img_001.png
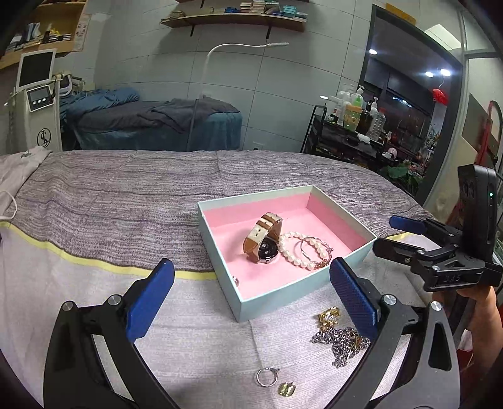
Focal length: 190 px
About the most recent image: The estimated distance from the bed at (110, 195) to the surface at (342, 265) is 14.2 inches.
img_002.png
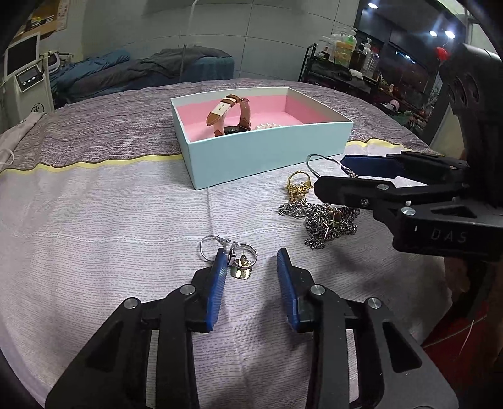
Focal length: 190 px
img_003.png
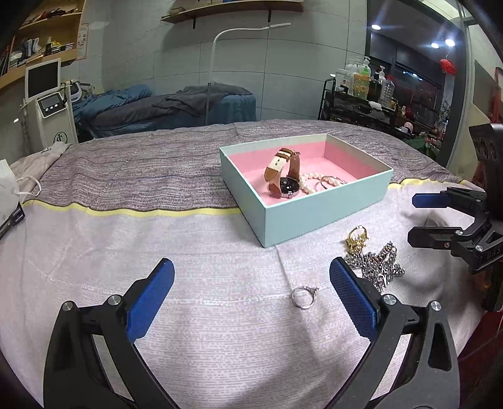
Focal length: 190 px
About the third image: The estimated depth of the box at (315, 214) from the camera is 7.1 inches.
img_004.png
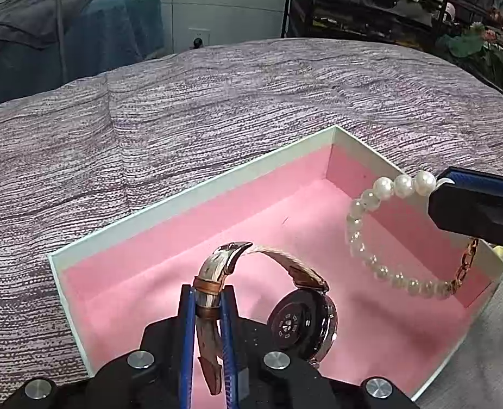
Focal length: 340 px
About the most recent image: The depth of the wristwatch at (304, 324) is 5.5 inches.
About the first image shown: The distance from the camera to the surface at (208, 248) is 8.7 inches.
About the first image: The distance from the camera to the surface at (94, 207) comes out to 9.8 inches.
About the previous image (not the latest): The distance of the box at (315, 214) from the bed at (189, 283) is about 5.1 inches.
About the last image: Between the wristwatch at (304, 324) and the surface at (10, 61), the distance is 35.0 inches.
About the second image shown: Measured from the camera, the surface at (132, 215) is 5.4 inches away.
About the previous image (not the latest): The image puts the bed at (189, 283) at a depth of 5.5 inches.
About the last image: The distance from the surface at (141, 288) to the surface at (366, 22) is 30.9 inches.
